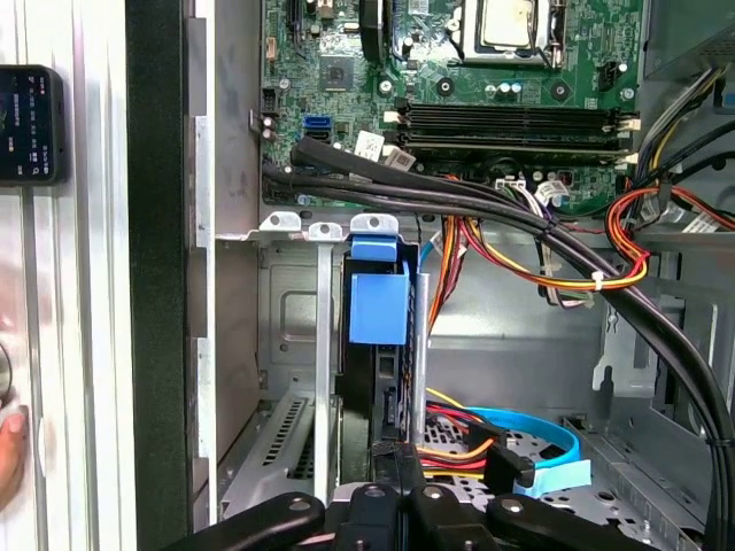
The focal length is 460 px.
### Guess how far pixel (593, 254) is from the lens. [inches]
Looks like 9.2 inches.

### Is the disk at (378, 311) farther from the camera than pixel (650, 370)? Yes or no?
no

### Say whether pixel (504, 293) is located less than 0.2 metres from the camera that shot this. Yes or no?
no

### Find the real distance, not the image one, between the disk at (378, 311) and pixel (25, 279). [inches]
Approximately 11.9 inches.

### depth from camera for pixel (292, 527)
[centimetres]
Roughly 9.7 centimetres.

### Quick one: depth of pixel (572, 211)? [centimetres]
It's roughly 30.2 centimetres from the lens.

